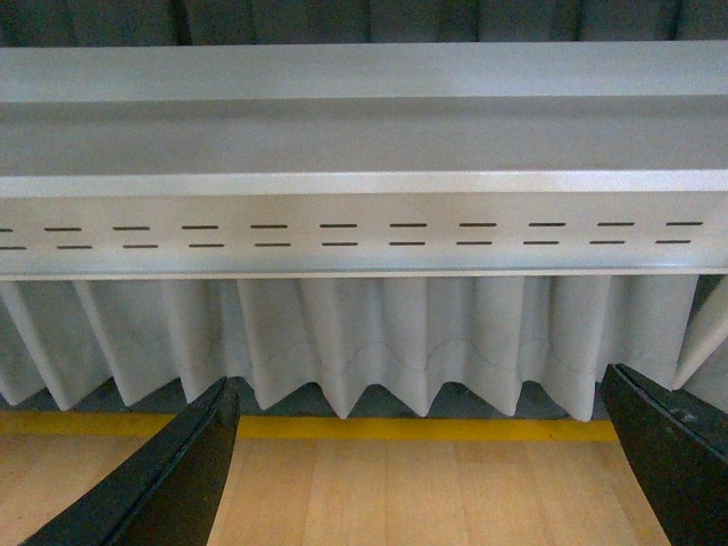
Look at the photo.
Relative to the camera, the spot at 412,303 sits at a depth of 0.70 meters.
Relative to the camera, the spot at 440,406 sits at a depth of 0.83 meters.
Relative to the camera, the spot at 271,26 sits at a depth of 0.55 meters.
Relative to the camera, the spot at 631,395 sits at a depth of 0.09 meters.
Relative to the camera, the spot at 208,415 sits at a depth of 0.09 meters.
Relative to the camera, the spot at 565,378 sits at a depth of 0.73 meters.
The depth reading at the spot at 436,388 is 0.76 meters.
